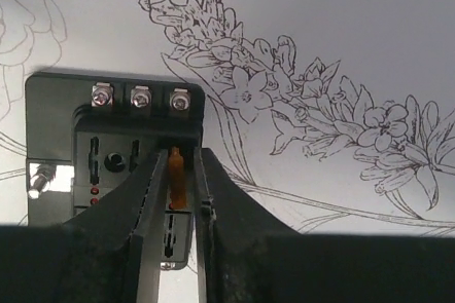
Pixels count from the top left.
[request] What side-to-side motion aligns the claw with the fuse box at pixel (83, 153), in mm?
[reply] Left 32mm.
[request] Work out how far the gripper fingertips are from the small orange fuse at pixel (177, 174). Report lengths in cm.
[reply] 0.7cm.
